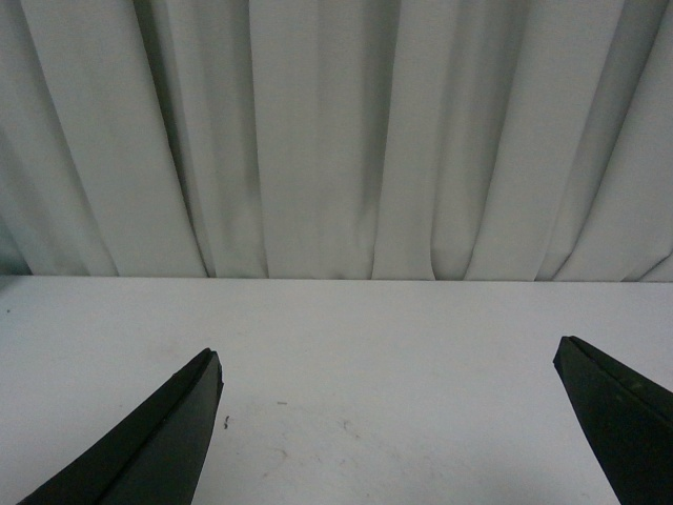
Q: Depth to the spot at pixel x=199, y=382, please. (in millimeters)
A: roughly 87 mm
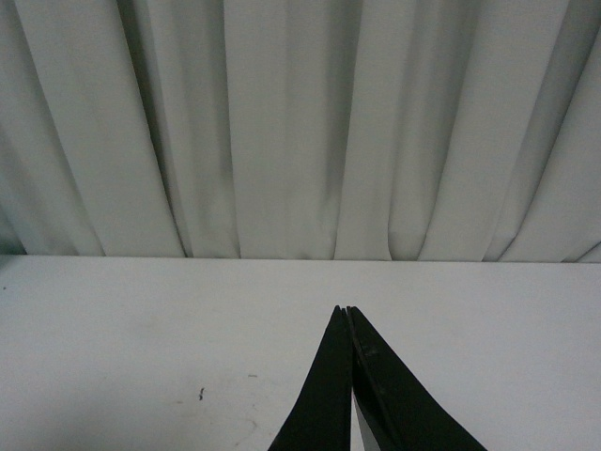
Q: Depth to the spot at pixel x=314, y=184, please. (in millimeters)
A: roughly 499 mm
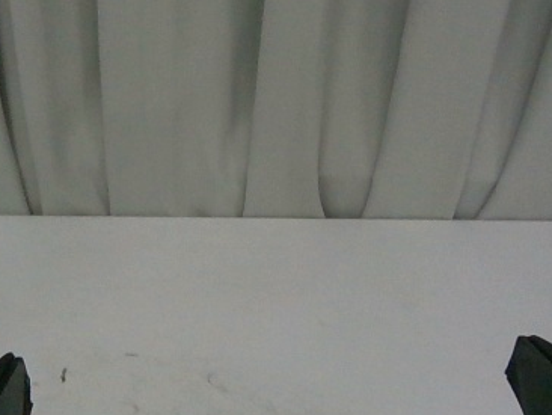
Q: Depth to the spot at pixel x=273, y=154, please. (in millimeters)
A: roughly 593 mm
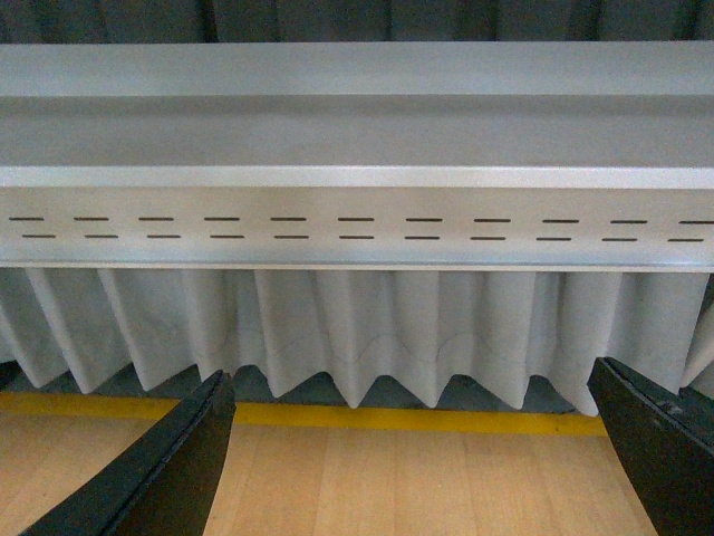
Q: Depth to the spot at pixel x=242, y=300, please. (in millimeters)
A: roughly 765 mm
